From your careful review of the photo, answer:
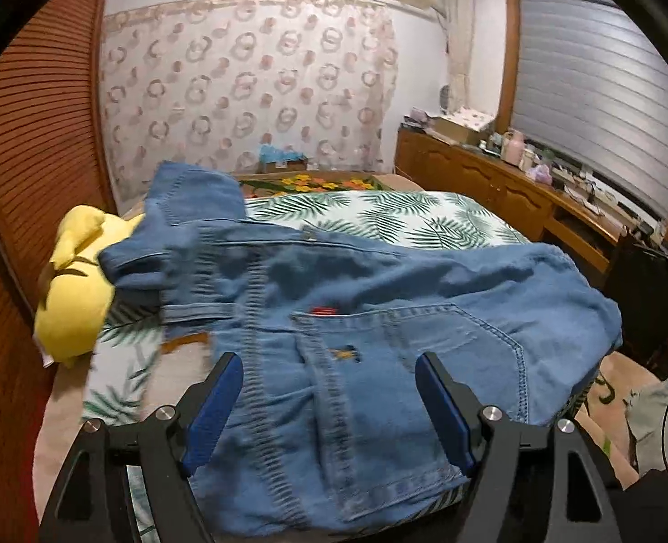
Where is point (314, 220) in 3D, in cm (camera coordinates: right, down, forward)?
(-2.6, -7.1, 38.4)

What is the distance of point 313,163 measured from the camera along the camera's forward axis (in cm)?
196.7

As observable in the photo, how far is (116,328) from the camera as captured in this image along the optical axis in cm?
19.8

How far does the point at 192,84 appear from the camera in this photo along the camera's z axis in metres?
1.358

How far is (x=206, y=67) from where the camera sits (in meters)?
1.327

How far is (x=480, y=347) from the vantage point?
182 mm

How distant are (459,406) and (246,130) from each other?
2.010 m

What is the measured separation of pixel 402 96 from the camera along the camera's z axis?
6.086 ft

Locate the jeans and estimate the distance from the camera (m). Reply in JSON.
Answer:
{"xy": [380, 344], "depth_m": 0.182}

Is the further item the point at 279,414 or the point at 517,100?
the point at 517,100

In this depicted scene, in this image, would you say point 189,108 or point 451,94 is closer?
point 189,108

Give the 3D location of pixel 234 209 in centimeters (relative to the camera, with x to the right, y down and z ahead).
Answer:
(-11.8, -7.4, 31.4)

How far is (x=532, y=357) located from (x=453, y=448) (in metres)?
0.155

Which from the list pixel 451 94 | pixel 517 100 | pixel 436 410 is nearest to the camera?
pixel 436 410

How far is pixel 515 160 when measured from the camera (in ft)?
4.441

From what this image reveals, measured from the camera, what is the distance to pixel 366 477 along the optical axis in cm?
11.9

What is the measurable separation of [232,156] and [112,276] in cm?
183.0

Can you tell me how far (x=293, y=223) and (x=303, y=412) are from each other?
277 millimetres

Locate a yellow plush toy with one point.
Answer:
[73,299]
